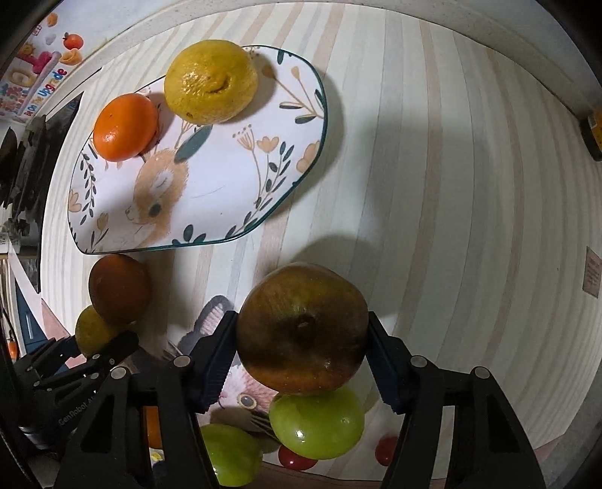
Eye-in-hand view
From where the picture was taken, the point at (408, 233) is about 13.3 centimeters away.
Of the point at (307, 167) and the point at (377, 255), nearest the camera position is the point at (307, 167).
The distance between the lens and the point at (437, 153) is 12.9 centimeters.
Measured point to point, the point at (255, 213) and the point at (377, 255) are 7.6 centimeters apart.
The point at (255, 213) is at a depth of 12.3 centimeters.
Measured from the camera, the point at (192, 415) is 5.0 centimeters away.
